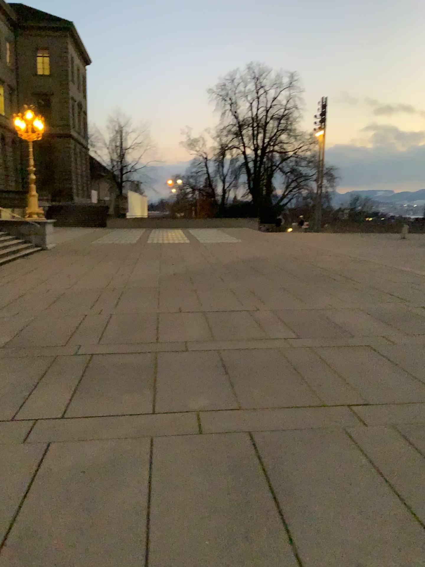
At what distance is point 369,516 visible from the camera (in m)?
2.61

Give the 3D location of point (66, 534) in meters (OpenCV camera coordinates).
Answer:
(-0.76, 1.34, 2.46)

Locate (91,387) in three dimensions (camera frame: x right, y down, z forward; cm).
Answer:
(-115, 105, 447)

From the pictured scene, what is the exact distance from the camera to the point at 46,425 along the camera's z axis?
370 cm

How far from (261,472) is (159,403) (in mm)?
1348

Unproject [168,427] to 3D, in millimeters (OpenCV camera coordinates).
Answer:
(-339, 1174, 3682)

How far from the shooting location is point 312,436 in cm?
351

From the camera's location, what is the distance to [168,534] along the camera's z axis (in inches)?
96.1

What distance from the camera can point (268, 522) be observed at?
100 inches

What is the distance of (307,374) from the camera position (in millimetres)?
4828

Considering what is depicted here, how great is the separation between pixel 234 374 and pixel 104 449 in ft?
6.04

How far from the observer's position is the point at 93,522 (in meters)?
2.55

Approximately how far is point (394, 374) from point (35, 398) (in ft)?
11.4

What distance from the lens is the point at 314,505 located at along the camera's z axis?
8.88 feet

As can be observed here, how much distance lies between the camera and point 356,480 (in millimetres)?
2949
